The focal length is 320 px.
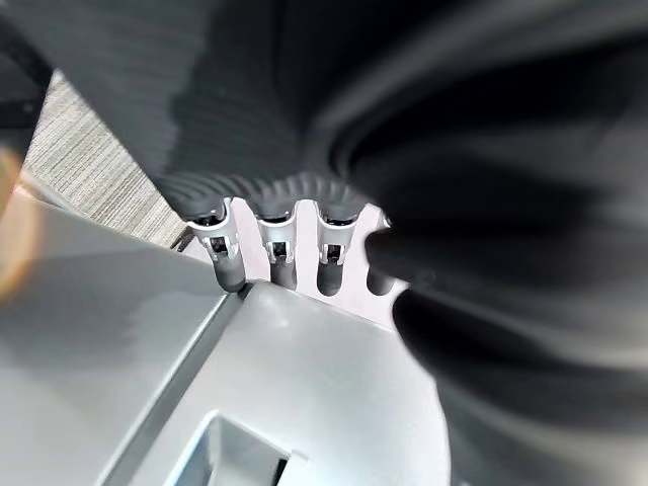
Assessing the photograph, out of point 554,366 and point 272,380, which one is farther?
point 272,380

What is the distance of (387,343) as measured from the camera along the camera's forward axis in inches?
6.43

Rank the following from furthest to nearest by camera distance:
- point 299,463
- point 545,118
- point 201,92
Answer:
point 299,463 → point 201,92 → point 545,118

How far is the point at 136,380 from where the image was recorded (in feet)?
0.510

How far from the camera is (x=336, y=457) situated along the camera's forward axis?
13.7 cm

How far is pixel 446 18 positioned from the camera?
43 mm

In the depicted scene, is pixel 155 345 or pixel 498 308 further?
pixel 155 345

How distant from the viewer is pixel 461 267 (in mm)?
65

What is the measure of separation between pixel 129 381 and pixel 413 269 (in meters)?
0.153

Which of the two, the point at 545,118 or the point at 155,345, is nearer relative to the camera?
the point at 545,118

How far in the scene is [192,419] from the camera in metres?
0.143

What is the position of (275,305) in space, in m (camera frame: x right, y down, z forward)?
(-0.031, 0.024, 0.176)

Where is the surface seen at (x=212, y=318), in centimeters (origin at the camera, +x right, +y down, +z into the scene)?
(-6.4, 3.1, 17.0)

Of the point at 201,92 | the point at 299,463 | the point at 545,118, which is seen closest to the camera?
the point at 545,118

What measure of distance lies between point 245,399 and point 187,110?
125 mm

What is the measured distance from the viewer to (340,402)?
5.88 inches

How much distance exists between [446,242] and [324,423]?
0.372 ft

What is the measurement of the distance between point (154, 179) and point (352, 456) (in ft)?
0.437

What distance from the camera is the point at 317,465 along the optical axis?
0.136m

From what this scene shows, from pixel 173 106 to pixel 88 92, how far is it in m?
0.017

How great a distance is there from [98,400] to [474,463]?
0.163m

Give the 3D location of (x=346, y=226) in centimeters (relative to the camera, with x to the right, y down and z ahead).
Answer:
(0.7, -1.6, 14.1)

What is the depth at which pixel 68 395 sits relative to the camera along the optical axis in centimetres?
15.3
